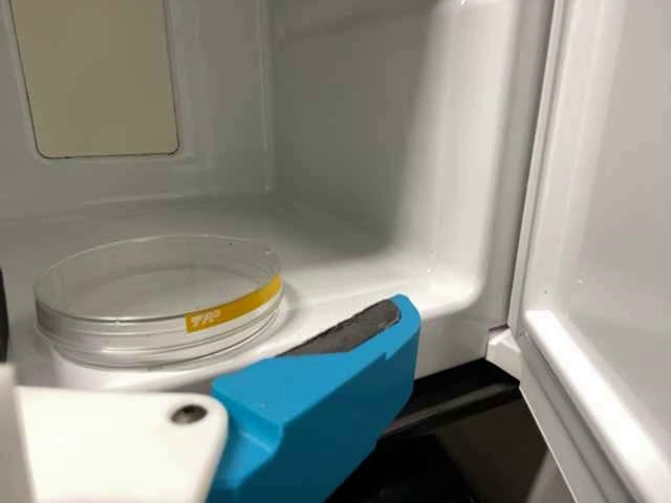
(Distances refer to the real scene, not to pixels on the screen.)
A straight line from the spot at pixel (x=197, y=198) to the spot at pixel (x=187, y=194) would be 0.3 inches long.
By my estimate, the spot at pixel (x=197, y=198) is 14.7 inches from the camera.
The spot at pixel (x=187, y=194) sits 14.5 inches from the camera.
